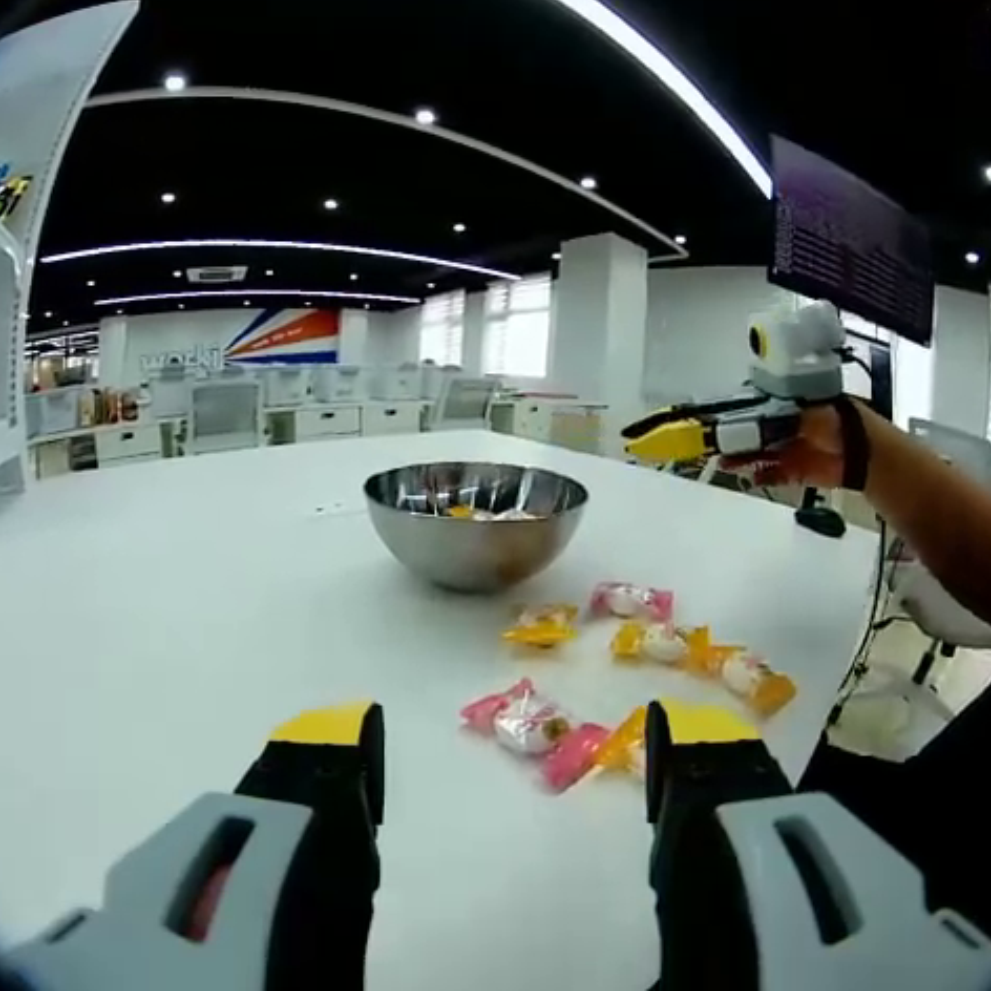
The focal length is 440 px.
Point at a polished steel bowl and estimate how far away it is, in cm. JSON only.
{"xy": [467, 555], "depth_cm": 31.8}
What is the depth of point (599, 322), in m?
4.16
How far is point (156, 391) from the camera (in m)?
1.63
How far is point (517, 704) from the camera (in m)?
0.22
